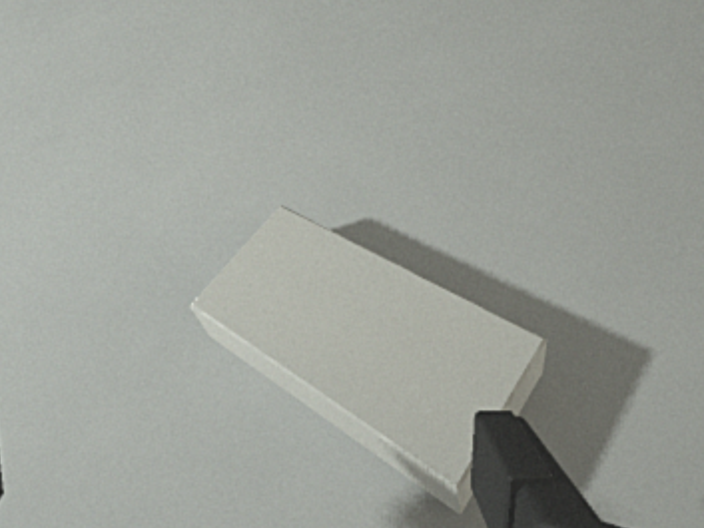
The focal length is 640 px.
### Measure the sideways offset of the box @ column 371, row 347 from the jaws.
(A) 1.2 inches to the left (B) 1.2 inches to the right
B

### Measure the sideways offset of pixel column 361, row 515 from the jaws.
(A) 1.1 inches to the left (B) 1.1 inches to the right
B

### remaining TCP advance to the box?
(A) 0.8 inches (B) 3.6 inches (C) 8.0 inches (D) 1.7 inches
D

